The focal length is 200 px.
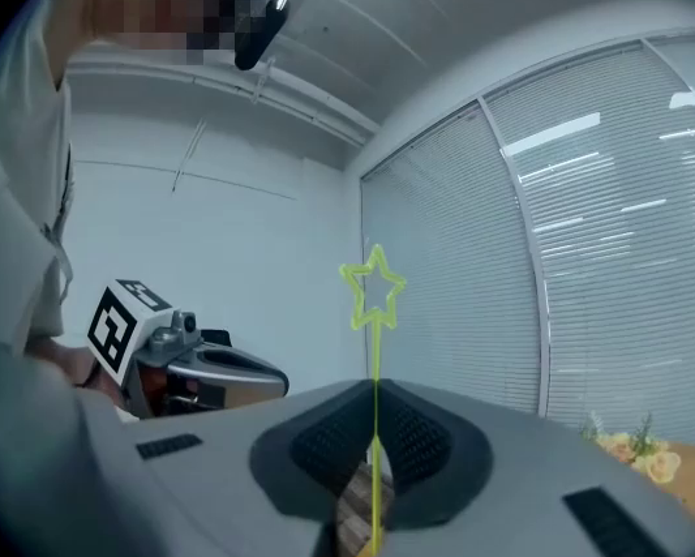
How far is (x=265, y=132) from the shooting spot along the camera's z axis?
1468 millimetres

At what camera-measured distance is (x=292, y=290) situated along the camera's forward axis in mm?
1397

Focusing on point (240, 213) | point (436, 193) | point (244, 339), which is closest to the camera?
point (436, 193)

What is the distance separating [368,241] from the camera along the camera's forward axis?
1.445 meters

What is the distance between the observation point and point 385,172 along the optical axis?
4.473 feet

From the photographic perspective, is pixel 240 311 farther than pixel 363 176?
No

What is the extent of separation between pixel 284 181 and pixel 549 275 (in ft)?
5.873

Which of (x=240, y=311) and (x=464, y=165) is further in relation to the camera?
(x=240, y=311)

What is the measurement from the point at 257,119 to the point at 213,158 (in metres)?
0.609

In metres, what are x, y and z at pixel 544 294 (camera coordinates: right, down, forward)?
(0.749, 0.058, 0.538)

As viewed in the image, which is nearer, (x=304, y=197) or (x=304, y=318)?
(x=304, y=318)

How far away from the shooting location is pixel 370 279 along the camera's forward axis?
4.509 ft

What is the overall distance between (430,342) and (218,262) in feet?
4.475

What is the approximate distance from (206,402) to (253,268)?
1.273m

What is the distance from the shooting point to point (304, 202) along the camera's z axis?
5.160ft

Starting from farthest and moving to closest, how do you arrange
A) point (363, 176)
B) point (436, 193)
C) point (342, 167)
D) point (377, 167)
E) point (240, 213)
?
point (342, 167), point (363, 176), point (377, 167), point (240, 213), point (436, 193)

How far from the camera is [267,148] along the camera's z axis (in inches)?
57.60

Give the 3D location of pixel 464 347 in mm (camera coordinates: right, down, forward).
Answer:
(555, 334, 809)

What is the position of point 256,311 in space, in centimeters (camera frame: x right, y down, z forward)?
(-60.0, 21.0, 124.1)

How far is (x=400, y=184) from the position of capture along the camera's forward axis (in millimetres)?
1230

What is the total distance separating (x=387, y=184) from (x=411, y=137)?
14.48 inches

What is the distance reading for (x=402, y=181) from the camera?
4.004 ft

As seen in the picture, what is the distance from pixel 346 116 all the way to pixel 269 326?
5.502ft
